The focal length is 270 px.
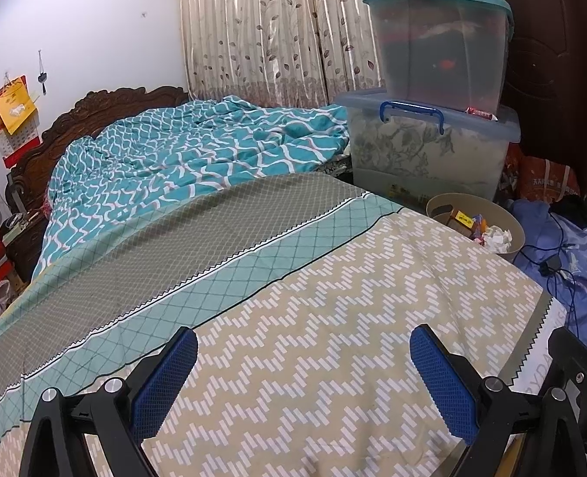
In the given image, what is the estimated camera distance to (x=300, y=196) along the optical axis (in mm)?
540

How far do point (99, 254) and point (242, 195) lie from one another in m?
0.35

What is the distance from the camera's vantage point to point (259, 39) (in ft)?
4.45

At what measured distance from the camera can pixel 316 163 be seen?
0.69 meters

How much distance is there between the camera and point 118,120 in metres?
1.67

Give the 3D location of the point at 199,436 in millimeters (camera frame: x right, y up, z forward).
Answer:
(-87, -174, 177)

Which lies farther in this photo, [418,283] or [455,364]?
[418,283]

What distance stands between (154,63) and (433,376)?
107.19 inches

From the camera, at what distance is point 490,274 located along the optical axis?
29.0cm

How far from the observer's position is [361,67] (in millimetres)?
1125

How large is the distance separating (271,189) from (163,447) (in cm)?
51.4

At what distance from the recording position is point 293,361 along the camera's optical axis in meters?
0.24

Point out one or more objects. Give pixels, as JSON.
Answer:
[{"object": "cluttered nightstand", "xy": [26, 243]}, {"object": "teal quilt", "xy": [191, 157]}]

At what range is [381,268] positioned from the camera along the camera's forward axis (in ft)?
1.10

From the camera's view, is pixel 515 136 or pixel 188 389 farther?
pixel 515 136

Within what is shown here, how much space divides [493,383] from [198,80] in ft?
8.70

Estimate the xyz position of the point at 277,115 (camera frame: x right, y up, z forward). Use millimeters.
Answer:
(-77, 560, 1117)

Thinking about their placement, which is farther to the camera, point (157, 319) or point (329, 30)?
point (329, 30)
